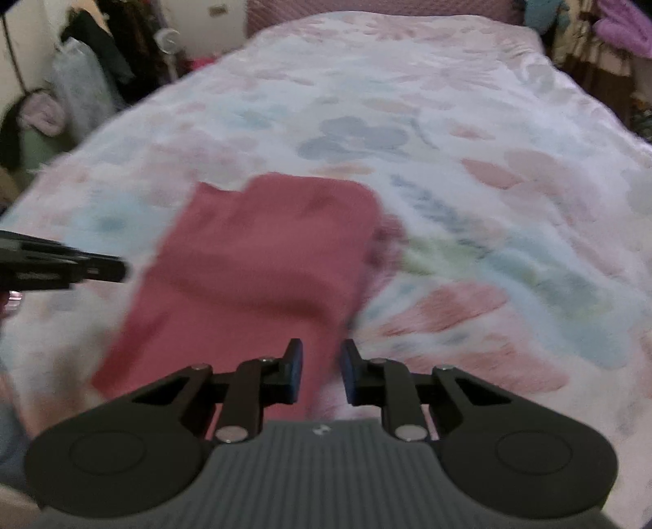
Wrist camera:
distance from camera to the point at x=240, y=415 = 64 mm
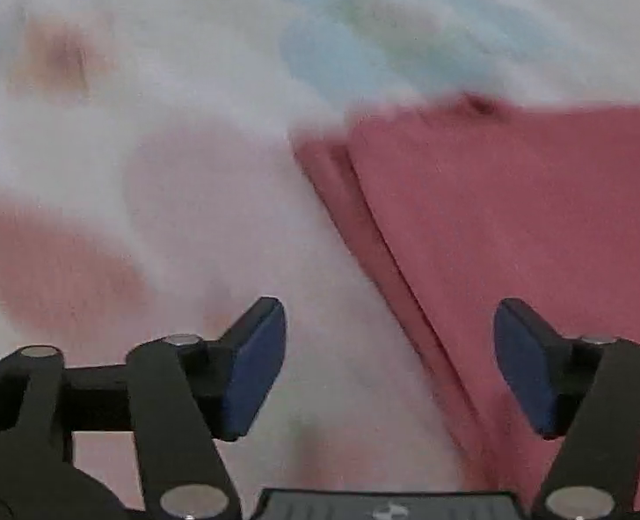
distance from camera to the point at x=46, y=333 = 241 mm
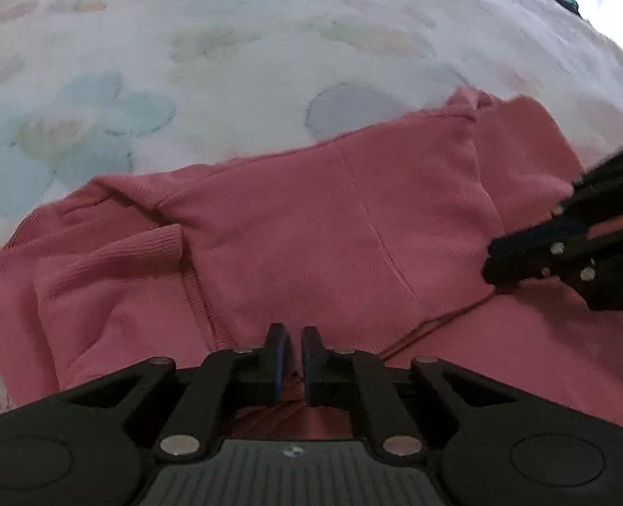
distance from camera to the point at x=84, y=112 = 217 mm
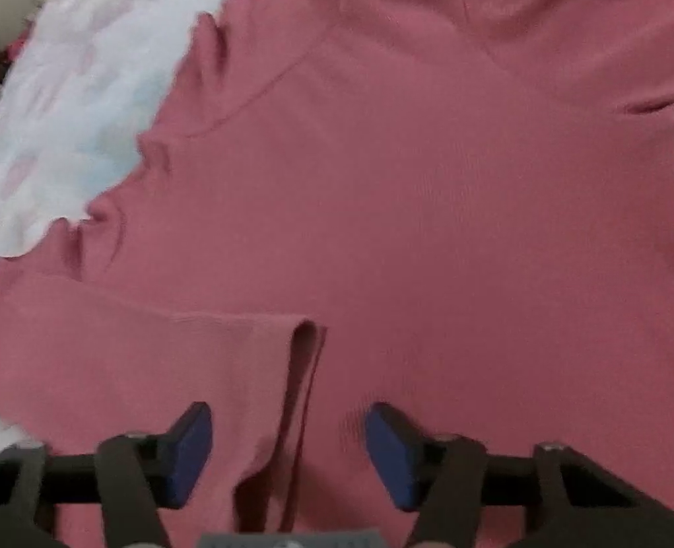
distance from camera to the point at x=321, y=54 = 279 mm
